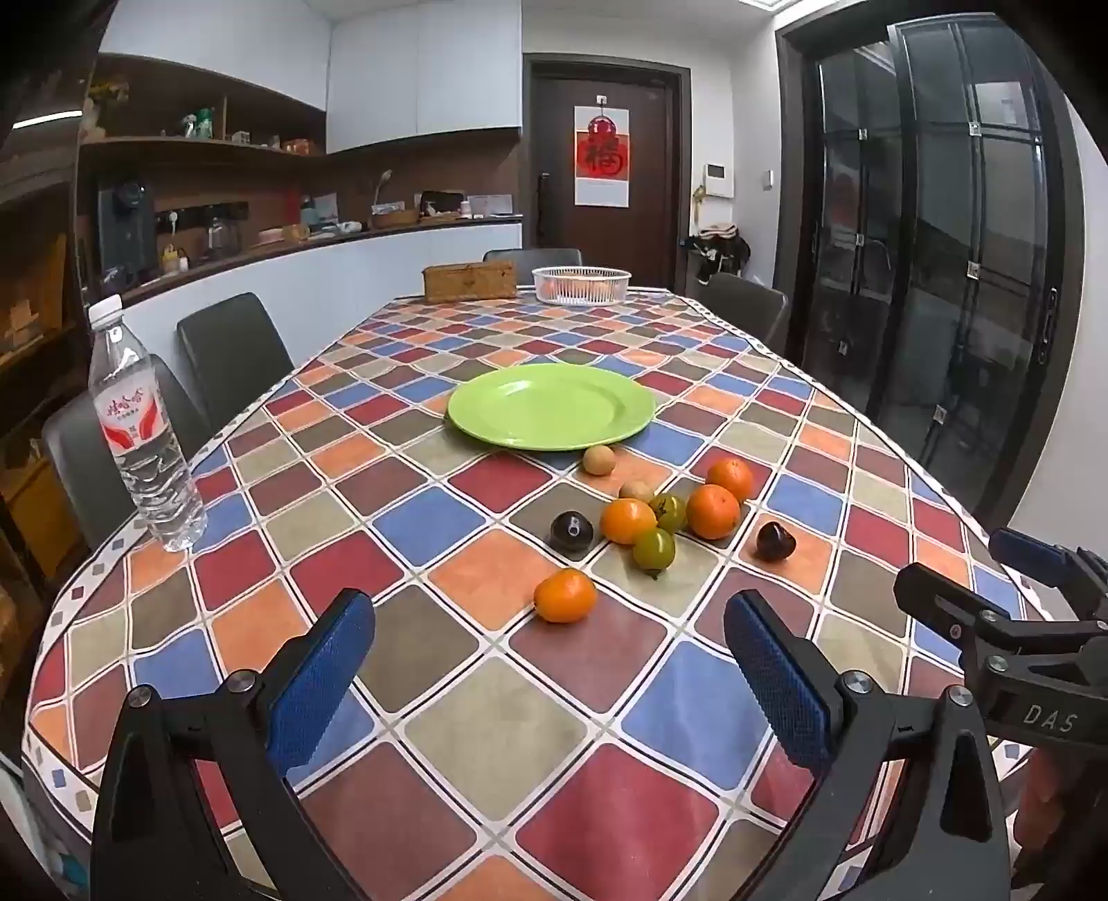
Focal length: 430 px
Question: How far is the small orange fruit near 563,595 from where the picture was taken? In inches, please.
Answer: 8.9 in

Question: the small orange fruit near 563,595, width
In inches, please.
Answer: 1.4 in

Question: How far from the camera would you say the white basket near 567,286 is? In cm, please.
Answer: 98.8 cm

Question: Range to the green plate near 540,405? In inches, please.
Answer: 18.7 in

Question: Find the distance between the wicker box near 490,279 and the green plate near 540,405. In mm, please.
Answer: 748 mm

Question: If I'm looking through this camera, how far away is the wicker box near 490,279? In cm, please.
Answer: 106.2 cm

